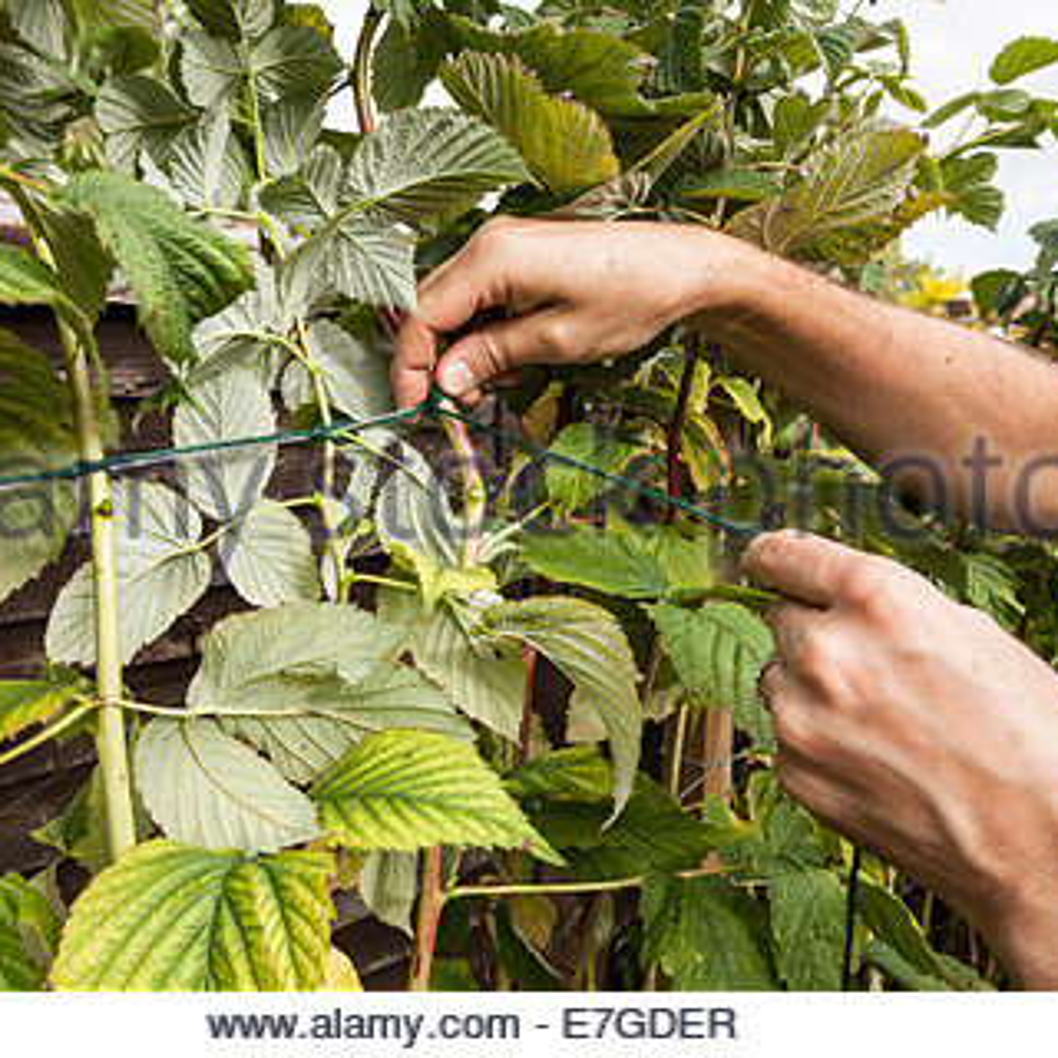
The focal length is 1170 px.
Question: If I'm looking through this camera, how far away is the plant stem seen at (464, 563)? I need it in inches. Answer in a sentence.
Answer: The plant stem seen at (464, 563) has a depth from the camera of 26.7 inches.

